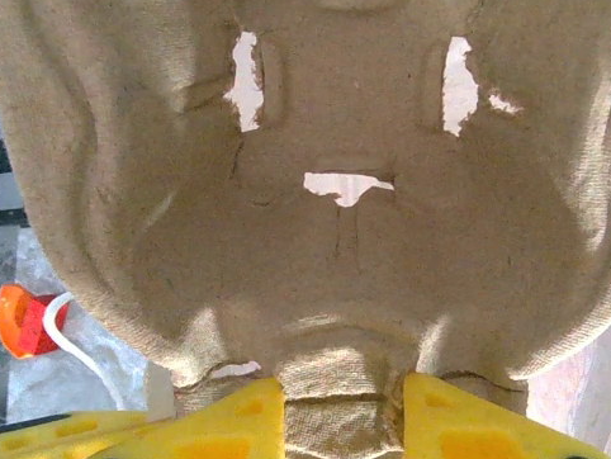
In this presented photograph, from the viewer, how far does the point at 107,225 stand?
8.6 centimetres

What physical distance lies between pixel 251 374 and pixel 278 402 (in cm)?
1.8

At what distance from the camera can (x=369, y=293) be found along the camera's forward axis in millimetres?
94

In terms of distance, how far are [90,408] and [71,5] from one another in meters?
0.588

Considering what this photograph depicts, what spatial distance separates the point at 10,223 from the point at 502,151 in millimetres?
610

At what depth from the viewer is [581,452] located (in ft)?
0.206

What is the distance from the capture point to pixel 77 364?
1.913 feet

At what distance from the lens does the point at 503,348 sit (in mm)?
90

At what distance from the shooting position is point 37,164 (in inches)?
3.07

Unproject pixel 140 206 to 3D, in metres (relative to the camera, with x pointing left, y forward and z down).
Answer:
(0.030, 0.091, -0.004)

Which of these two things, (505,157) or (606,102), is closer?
(606,102)

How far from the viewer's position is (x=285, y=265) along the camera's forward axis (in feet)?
0.326

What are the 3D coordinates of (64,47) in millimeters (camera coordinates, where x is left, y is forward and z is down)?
(36, 75, -27)

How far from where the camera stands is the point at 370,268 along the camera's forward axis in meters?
0.098

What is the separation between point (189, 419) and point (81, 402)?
1.899ft

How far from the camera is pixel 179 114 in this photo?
9.3 cm

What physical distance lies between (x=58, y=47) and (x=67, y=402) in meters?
0.610

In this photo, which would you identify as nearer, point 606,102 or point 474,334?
point 606,102

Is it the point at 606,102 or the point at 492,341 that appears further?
the point at 492,341

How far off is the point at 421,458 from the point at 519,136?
57 millimetres

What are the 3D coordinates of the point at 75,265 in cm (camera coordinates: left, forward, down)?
(3.8, 8.5, 0.6)
